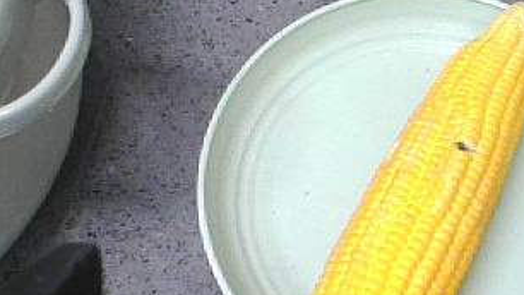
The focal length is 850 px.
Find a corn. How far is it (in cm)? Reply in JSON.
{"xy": [404, 252], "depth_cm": 31.8}
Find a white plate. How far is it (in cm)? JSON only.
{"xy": [312, 114], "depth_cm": 39.4}
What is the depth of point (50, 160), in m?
0.34
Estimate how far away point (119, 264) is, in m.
0.37
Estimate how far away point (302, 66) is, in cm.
39.9
